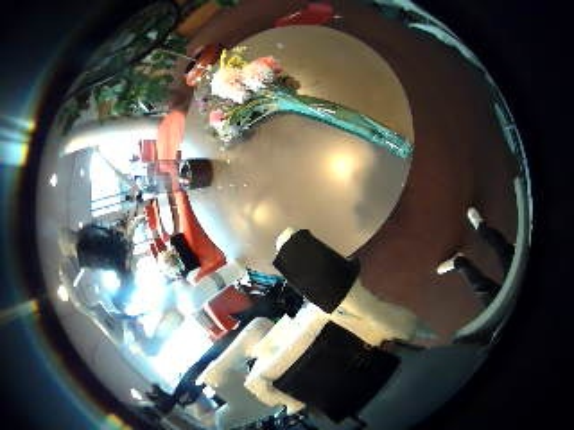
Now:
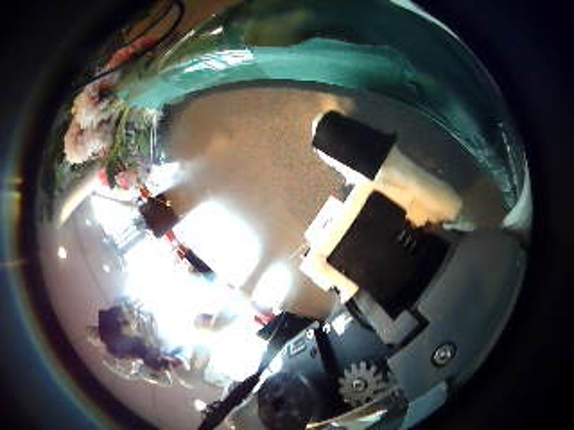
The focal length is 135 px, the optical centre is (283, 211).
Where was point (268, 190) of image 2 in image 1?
[315, 157]
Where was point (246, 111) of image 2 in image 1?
[317, 130]
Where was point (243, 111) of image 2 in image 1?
[316, 129]
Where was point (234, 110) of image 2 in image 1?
[312, 127]
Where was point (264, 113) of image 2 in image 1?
[323, 133]
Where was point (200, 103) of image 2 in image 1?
[296, 118]
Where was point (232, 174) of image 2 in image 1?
[300, 149]
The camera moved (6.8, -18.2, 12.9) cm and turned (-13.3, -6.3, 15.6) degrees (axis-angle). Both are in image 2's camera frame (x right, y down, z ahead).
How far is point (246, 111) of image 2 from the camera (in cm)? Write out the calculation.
In image 1: (317, 130)
Lens distortion: too large to triangulate
Depth by eye ≈ 7.8 cm
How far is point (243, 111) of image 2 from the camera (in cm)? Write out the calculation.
In image 1: (316, 129)
Lens distortion: too large to triangulate
Depth by eye ≈ 7.9 cm
